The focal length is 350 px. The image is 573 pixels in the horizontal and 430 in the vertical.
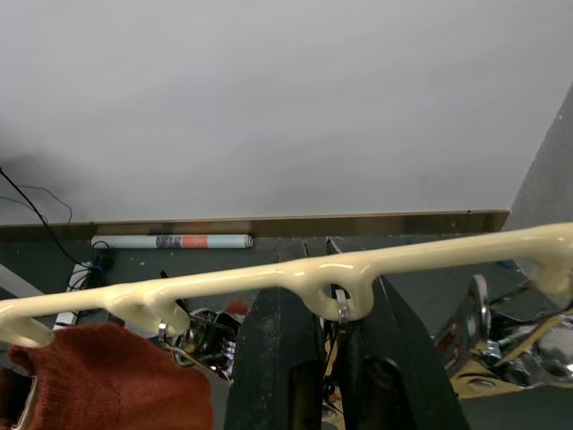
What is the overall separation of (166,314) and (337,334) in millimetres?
34

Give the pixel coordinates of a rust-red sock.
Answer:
[99, 377]

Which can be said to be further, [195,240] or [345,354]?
[195,240]

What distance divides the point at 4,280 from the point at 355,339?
1.139 metres

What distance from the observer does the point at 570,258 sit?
0.060 metres

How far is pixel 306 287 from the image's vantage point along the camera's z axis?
64 mm

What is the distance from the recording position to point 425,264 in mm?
60

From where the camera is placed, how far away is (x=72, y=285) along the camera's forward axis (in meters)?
1.054

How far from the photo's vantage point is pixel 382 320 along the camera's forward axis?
64mm

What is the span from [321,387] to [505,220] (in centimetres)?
107.9

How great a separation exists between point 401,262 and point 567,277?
1.25 inches

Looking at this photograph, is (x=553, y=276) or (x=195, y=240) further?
(x=195, y=240)

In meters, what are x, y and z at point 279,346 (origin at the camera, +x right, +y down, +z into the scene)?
(-0.001, 0.023, 0.061)

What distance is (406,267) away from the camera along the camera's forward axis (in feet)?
0.200

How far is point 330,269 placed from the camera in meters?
0.062

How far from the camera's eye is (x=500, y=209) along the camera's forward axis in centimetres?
93.5

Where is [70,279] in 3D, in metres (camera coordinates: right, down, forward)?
(-0.713, 0.212, 1.135)
